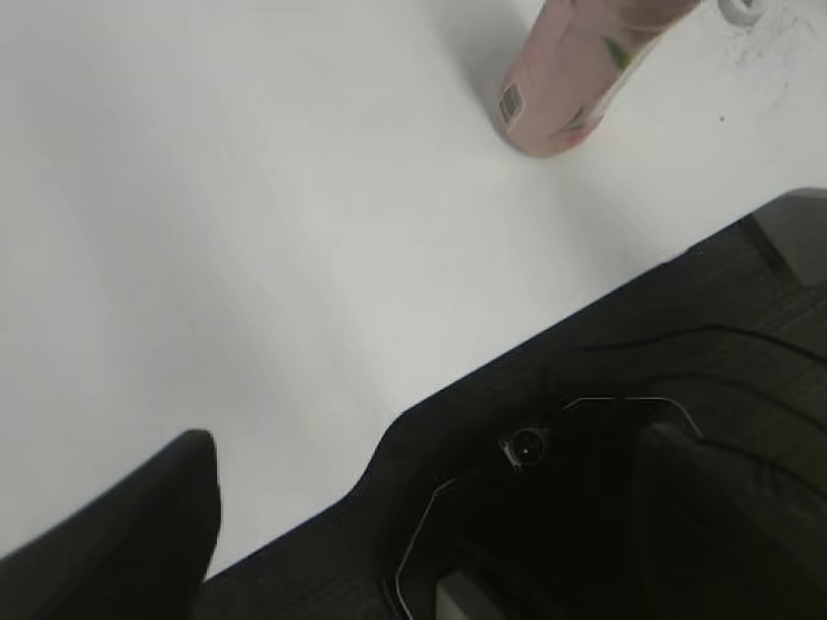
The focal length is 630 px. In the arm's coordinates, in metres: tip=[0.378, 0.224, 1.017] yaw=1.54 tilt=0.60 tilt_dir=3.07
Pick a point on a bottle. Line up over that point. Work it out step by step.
Bottle: at (584, 48)
Going straight down, the gripper lands at: (408, 450)
Error right in the image ≈ 0.085 m
Error up in the image ≈ 0.197 m
Image right, in the arm's axes = (cos(yaw), sin(yaw)) = (cos(1.54), sin(1.54)) = (0.031, 1.000)
Image up, in the arm's axes = (-sin(yaw), cos(yaw)) = (-1.000, 0.031)
Move = error right * image right + error up * image up = 0.085 * (0.031, 1.000) + 0.197 * (-1.000, 0.031) = (-0.194, 0.091) m
Goal = tip + move = (0.378, 0.224) + (-0.194, 0.091) = (0.184, 0.315) m
Length of the move = sqrt((-0.194)^2 + 0.091^2) = 0.214 m
Lined up already (within 0.02 m)? 0.214 >= 0.02, so no
